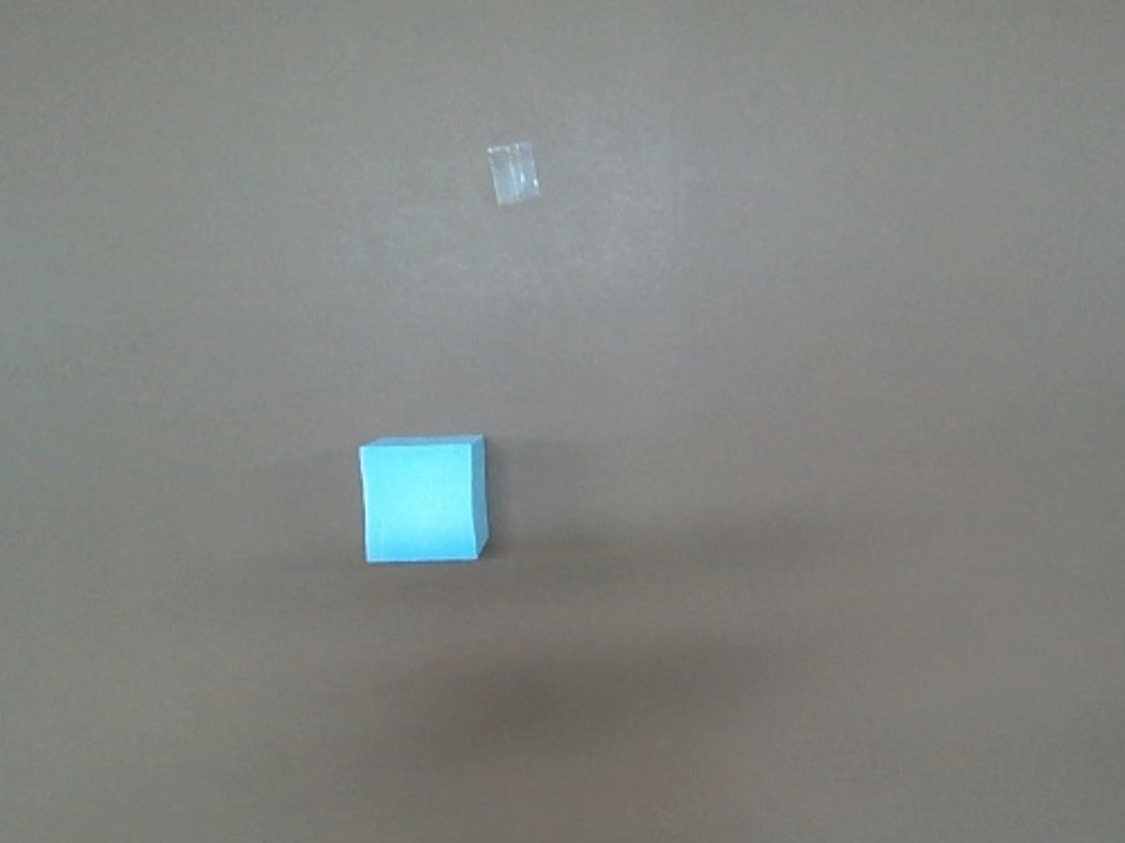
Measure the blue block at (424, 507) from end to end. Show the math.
Actual span ~ 6.2 cm
Endpoints: (422, 439), (427, 560)
Span in the image = sqrt((427 - 422)**2 + (560 - 439)**2) = 121 px
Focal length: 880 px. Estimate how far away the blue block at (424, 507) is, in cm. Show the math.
Distance from the camera = focal length * actual span / span in the image = 880 * 6.2 / 121 = 45.1 cm
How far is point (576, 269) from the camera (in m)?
0.489
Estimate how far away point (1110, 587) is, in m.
0.546
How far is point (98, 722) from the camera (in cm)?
52.8
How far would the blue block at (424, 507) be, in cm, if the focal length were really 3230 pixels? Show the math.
Distance from the camera = focal length * actual span / span in the image = 3230 * 6.2 / 121 = 165.5 cm
